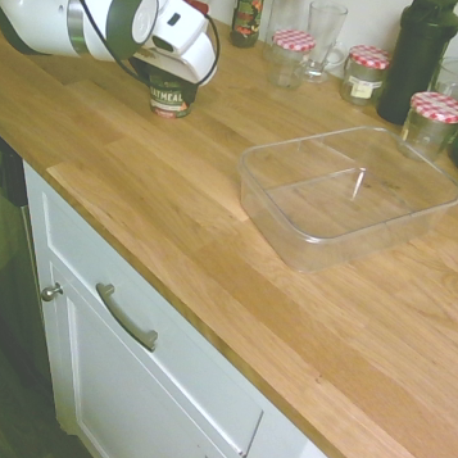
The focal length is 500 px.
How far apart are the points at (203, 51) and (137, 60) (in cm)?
15.7
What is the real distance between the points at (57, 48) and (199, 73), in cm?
20.4
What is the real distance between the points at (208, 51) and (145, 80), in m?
0.18
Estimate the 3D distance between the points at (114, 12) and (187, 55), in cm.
15.7
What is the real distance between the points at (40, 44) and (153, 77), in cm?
30.2
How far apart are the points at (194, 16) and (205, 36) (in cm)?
3.4
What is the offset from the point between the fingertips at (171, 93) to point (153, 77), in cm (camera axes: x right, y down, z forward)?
-3.1, -2.8, 0.7
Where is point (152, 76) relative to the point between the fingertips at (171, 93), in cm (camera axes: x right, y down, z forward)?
-3.3, -2.9, 0.2
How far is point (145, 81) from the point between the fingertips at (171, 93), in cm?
4.8
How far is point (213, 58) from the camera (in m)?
0.71
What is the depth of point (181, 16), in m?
0.66
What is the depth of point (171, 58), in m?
0.71
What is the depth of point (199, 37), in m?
0.68
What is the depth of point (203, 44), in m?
0.68
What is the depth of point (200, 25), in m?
0.67
